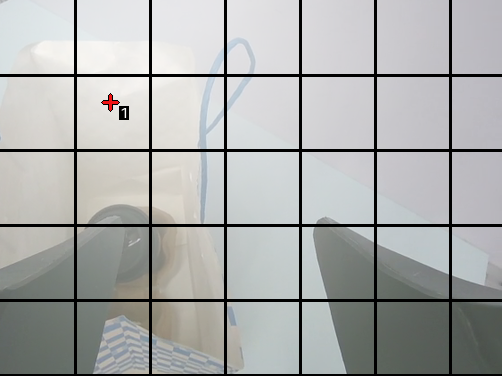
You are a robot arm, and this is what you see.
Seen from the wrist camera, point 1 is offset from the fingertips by eleven centimetres left.
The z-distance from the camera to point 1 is thirty-seven centimetres.
